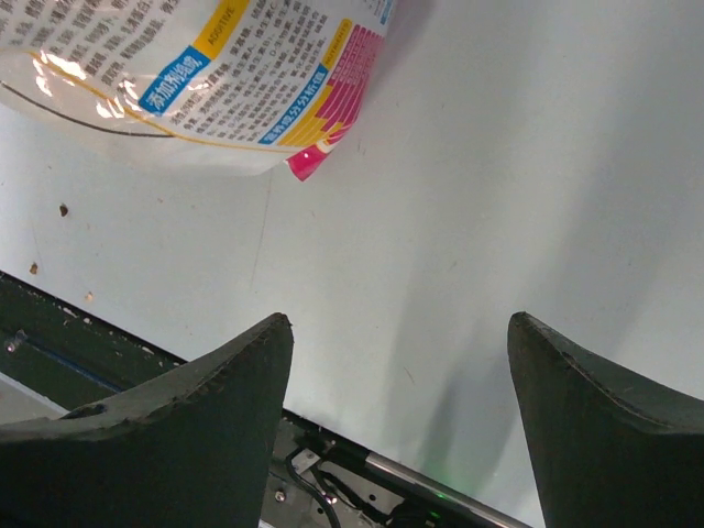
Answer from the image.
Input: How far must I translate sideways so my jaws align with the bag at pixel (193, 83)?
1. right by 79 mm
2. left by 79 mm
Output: 2
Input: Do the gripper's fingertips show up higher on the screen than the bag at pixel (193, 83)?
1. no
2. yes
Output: 1
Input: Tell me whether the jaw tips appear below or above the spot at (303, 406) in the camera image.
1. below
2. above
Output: 2
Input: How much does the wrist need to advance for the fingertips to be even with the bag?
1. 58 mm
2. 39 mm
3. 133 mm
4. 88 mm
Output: 4
